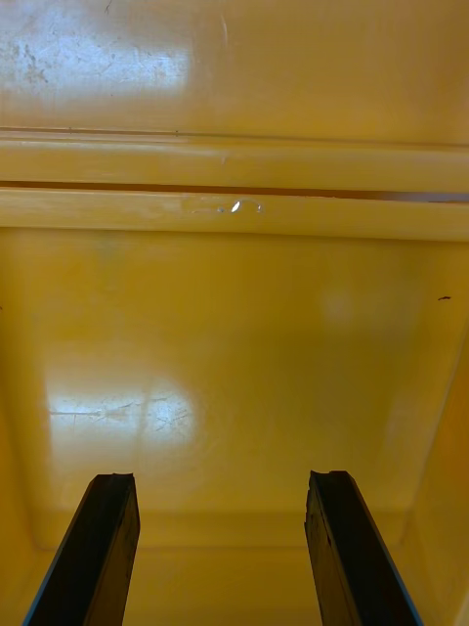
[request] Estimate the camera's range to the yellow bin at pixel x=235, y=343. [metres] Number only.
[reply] 0.242
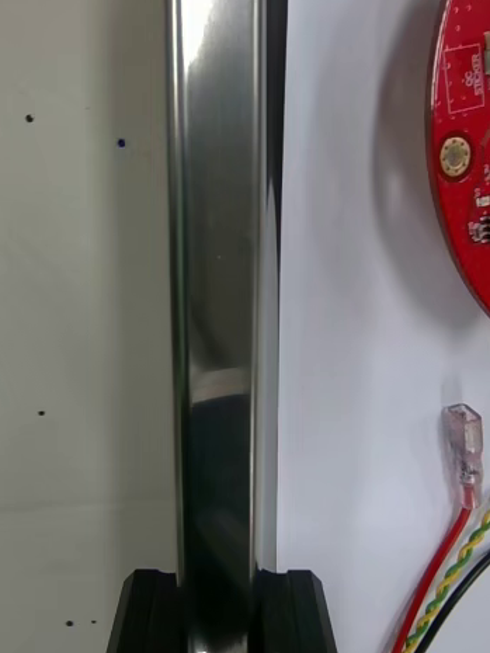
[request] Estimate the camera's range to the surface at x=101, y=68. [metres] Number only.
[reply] 0.108
